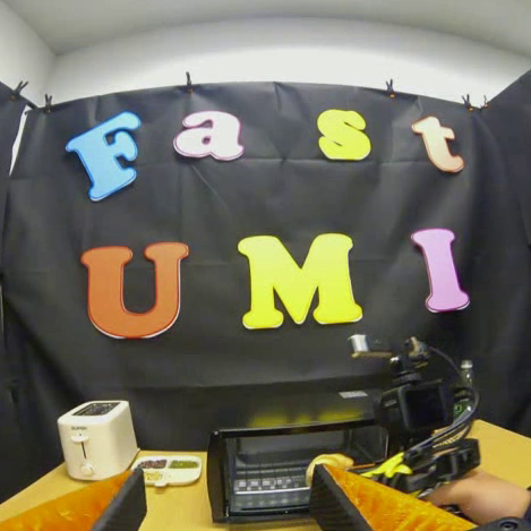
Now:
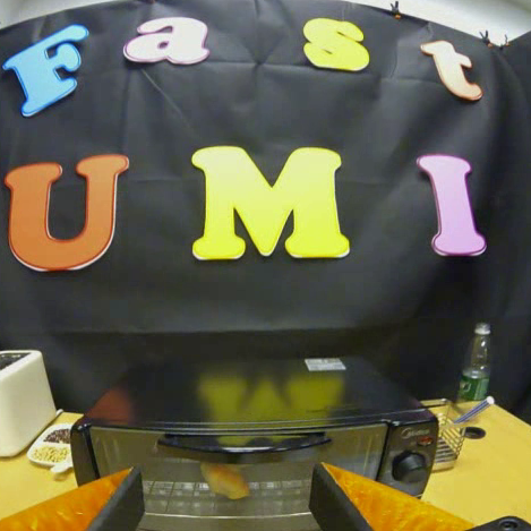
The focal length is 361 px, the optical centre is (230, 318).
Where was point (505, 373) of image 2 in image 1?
[496, 399]
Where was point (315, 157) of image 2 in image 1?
[332, 242]
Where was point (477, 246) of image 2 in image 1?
[462, 301]
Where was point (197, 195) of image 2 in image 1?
[243, 277]
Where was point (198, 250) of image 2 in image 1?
[247, 322]
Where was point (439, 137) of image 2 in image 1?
[429, 210]
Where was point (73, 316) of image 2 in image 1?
[146, 374]
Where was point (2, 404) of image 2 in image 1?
[111, 439]
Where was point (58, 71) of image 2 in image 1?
[118, 160]
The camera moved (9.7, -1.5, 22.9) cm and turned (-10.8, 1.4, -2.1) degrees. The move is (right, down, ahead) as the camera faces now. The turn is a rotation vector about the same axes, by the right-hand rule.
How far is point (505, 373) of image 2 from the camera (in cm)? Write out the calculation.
Match in image 1: (496, 399)
Lens distortion: too large to triangulate
Depth: about 78.7 cm
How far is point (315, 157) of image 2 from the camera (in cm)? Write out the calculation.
Match in image 1: (332, 242)
Lens distortion: too large to triangulate
Depth: about 74.1 cm
